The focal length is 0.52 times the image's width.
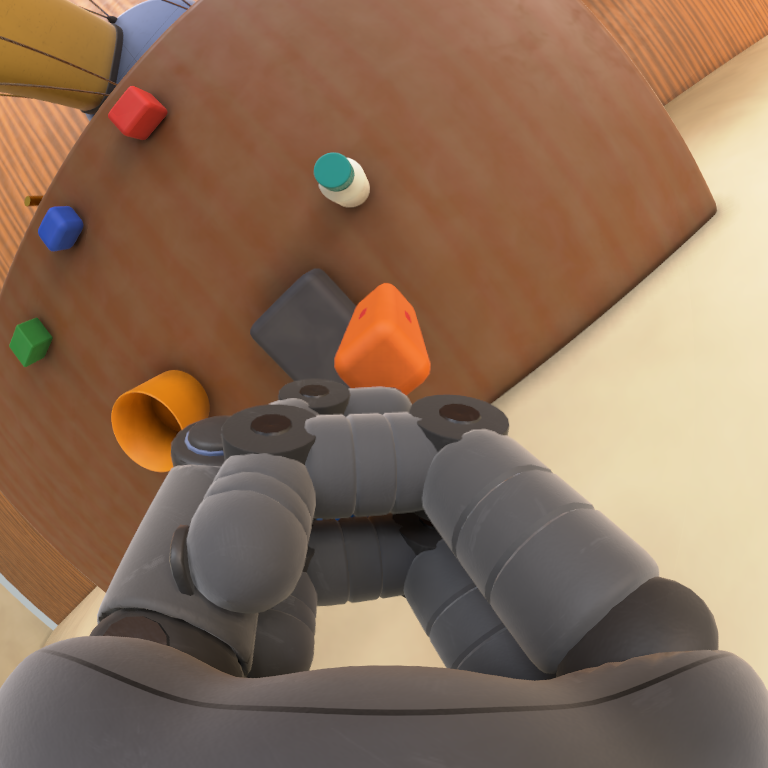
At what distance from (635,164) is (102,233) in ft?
2.06

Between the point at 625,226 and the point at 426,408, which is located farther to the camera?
the point at 625,226

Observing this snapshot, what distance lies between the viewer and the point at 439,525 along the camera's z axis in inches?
2.88

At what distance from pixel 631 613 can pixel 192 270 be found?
455 mm

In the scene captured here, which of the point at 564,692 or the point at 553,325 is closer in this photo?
the point at 564,692

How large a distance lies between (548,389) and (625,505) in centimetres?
18.2

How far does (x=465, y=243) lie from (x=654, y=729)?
1.322 feet

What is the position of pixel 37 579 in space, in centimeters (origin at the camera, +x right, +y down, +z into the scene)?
(-287.2, 162.0, 209.2)

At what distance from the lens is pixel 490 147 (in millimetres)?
339

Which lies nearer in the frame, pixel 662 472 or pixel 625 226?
pixel 662 472

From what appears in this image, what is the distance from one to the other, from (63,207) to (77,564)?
2.333 feet

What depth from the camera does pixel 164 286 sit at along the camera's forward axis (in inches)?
15.60

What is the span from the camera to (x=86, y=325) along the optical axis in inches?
16.25

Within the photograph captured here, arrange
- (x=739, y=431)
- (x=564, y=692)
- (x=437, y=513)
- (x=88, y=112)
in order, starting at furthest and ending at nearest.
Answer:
(x=88, y=112) > (x=739, y=431) > (x=437, y=513) > (x=564, y=692)

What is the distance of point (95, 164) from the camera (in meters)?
0.34

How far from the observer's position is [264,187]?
35.8 cm

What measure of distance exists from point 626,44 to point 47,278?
180.4 centimetres

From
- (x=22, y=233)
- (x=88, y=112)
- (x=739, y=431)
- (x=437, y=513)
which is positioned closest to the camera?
(x=437, y=513)

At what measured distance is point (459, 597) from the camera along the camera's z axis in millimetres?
76

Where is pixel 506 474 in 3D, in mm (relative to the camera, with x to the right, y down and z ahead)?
(22, 16, 66)

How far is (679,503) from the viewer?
187 millimetres

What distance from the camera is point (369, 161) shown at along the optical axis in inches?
13.73

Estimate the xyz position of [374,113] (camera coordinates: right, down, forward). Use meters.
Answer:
(-0.009, -0.268, 0.329)
